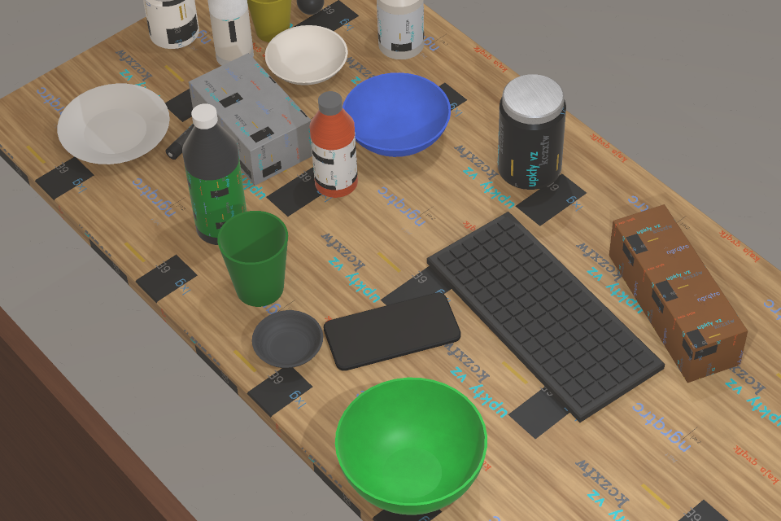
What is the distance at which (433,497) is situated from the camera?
189.5cm

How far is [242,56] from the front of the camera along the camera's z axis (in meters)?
2.27

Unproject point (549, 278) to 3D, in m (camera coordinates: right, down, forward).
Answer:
(0.197, 0.022, 2.078)

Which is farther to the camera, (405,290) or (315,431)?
(405,290)

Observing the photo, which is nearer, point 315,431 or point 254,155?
point 315,431

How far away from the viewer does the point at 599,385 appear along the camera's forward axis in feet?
6.49

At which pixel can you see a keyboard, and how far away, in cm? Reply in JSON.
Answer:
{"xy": [545, 316], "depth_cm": 204.0}

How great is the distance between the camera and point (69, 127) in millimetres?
2271

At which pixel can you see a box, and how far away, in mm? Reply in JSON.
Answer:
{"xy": [677, 293], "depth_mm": 1992}

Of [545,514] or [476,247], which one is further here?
[476,247]

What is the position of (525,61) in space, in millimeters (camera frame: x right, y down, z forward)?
(261, -386, 3260)

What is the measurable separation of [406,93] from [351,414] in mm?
555

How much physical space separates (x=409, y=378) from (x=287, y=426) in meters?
0.16

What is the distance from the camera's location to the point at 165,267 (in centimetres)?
212.8

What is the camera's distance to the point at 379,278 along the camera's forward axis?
2.11 metres

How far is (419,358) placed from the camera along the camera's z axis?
2.03m

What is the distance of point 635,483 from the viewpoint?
190.7 cm

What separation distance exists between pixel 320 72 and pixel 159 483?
37.24 inches

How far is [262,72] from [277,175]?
0.474ft
